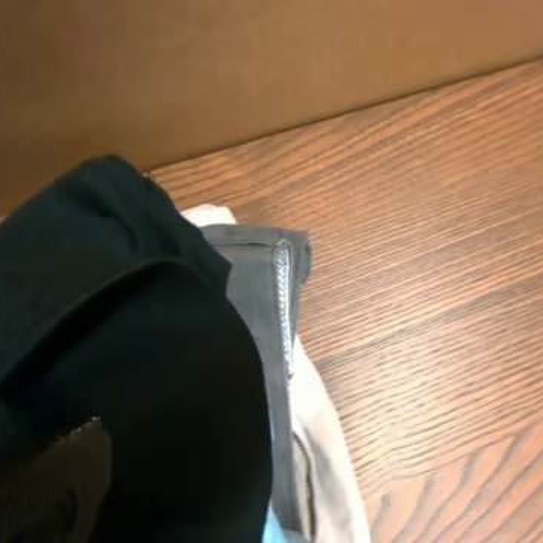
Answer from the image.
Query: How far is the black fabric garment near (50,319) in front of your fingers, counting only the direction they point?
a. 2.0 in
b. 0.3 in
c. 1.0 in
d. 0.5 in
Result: c
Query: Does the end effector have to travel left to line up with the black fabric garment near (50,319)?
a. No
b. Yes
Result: b
